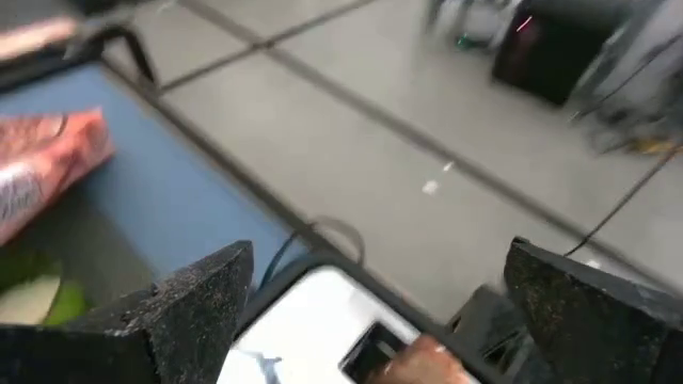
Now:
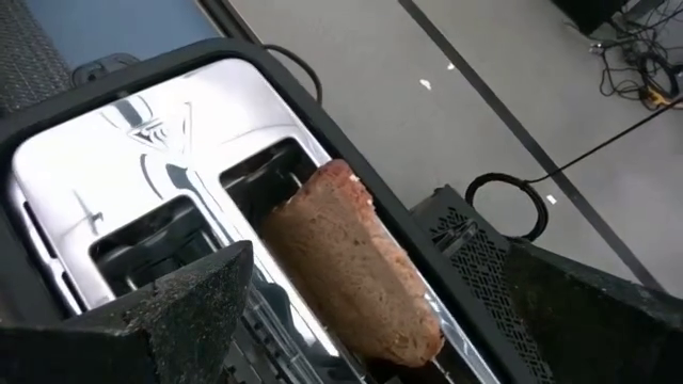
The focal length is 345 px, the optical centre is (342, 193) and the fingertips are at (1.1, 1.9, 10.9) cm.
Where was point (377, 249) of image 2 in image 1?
out of view
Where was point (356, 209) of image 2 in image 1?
[447, 372]
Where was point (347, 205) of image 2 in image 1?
[439, 370]
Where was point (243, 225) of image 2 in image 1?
out of view
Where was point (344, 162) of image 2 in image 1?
[430, 337]
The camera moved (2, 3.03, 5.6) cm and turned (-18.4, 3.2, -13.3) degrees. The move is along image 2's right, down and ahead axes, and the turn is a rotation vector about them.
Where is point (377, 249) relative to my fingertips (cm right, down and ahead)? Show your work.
Same point in image 1: out of view, so can't triangulate
Depth by eye ~ 12.2 cm
Right of the camera = (x - centre x) * depth / focal length = (377 - 342) * 12.2 / 345 = 1.2 cm
Down from the camera = (y - centre y) * depth / focal length = (249 - 193) * 12.2 / 345 = 2.0 cm
From the fingertips = (right, down, depth) - fingertips = (1.2, 2.0, 12.2) - (1.1, 1.9, 10.9) = (0.1, 0.1, 1.3) cm
Would the fingertips close on that exact spot? maybe
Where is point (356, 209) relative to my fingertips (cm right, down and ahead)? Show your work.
Same point in image 1: (447, 372)
Lens distortion: small
Without the rotation = (447, 372) rotated by (18.4, -3.2, 13.3) degrees = (390, 262)
Parallax in y = 262 - 209 = 53 px
Pixels from centre = 262 - 193 = 69 px
Depth = (focal length * move down - pixels from centre * move ahead) / parallax = (345 * 3.03 - 69 * 5.6) / 53 = (1045.35 - 386.4) / 53 = 658.95 / 53 = 12.4 cm
Right of the camera = (x - centre x) * depth / focal length = (356 - 342) * 12.4 / 345 = 0.5 cm
Down from the camera = (y - centre y) * depth / focal length = (209 - 193) * 12.4 / 345 = 0.6 cm
From the fingertips = (right, down, depth) - fingertips = (0.5, 0.6, 12.4) - (1.1, 1.9, 10.9) = (-0.6, -1.3, 1.5) cm
Would the fingertips close on that exact spot? no
